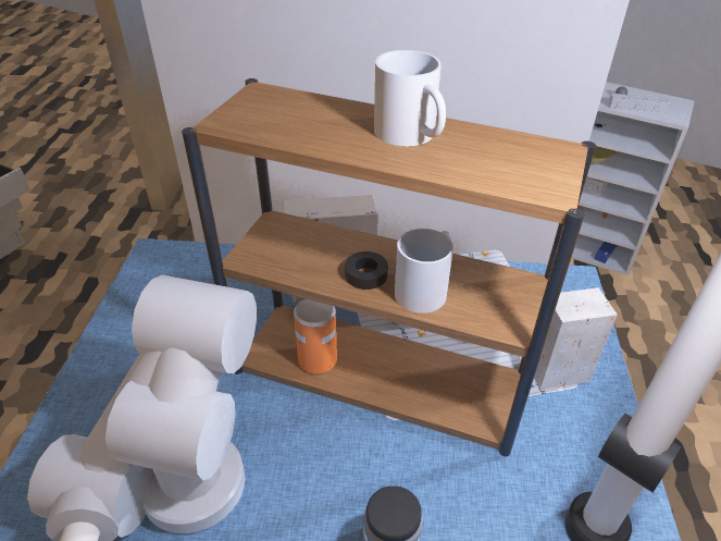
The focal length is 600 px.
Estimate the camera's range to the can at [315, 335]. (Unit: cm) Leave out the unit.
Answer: 94.2
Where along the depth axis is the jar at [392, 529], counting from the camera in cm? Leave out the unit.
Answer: 72.2
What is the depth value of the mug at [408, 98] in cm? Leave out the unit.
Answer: 68.1
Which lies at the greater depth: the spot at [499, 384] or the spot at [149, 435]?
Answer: spot at [499, 384]
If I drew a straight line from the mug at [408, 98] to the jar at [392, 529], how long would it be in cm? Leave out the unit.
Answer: 51.0
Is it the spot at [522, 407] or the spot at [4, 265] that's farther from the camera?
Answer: spot at [4, 265]
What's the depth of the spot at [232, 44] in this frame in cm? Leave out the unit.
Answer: 132.6
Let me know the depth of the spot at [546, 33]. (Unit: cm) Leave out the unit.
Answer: 124.4
